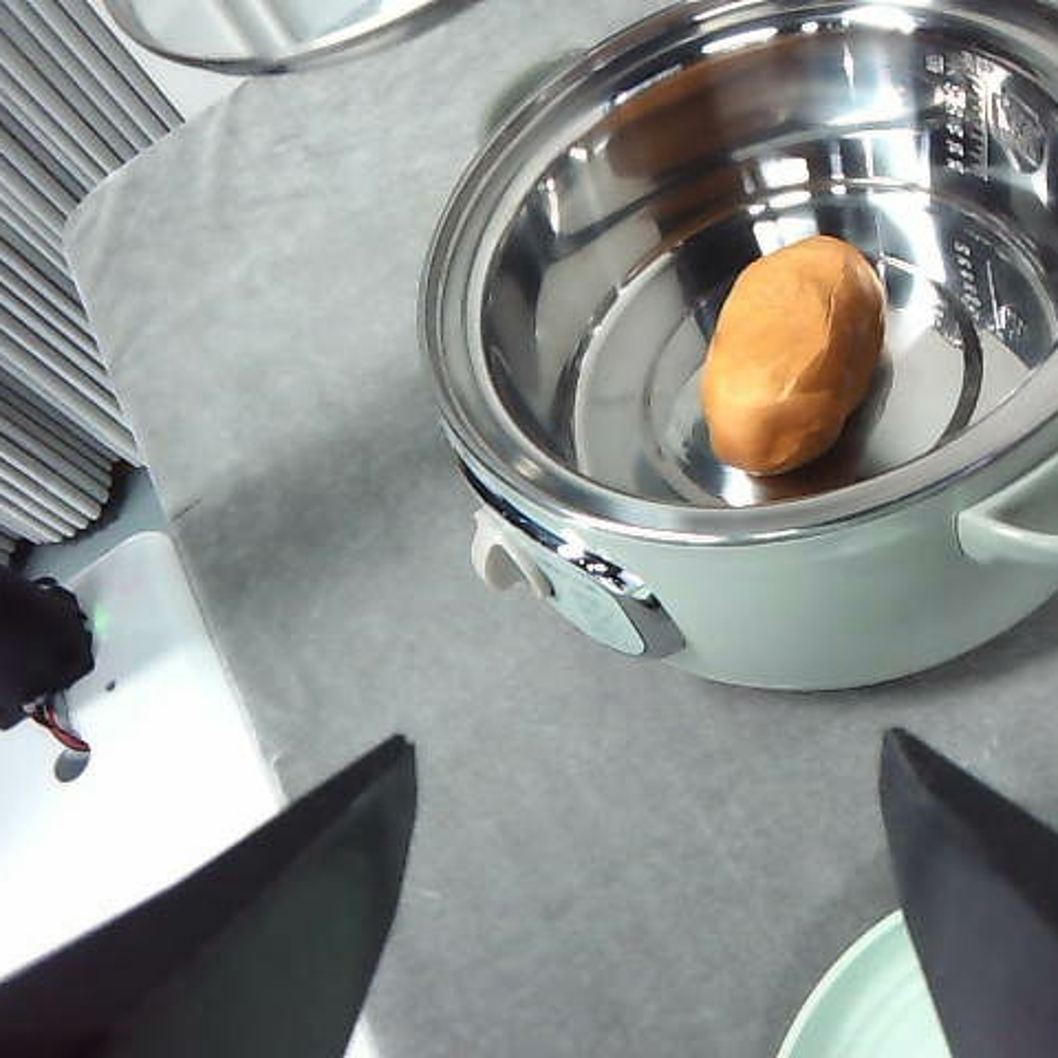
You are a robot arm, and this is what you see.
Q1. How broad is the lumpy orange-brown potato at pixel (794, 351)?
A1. Best guess: 58 mm.

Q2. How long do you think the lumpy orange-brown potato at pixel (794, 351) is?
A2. 89 mm, roughly.

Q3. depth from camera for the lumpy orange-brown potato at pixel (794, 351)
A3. Maybe 332 mm.

